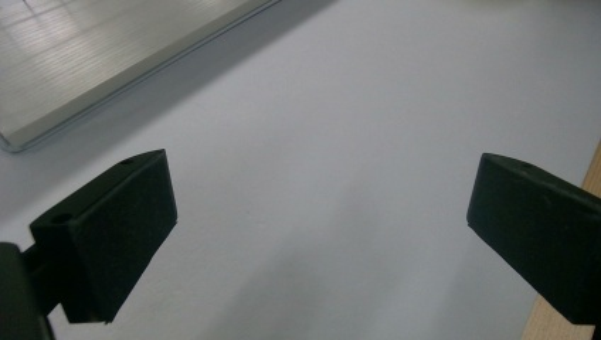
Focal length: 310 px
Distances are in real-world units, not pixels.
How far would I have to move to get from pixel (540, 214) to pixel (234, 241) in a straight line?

about 5.0 inches

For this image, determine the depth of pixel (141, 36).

about 9.2 inches

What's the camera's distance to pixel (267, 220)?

about 6.4 inches

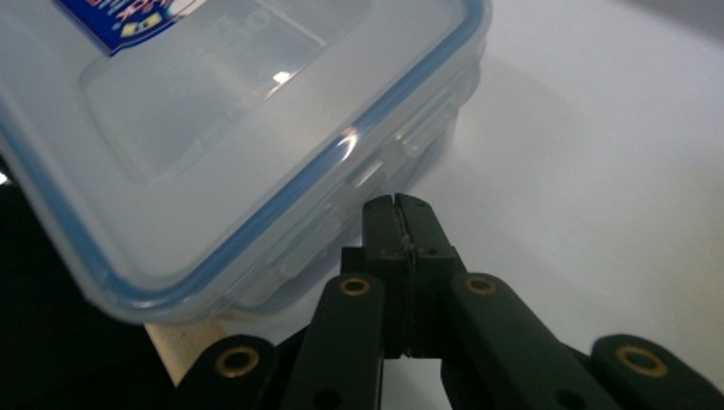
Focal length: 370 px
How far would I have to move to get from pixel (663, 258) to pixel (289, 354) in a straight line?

about 5.5 inches

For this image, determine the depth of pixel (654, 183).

about 5.6 inches

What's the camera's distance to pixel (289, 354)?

about 2.4 inches

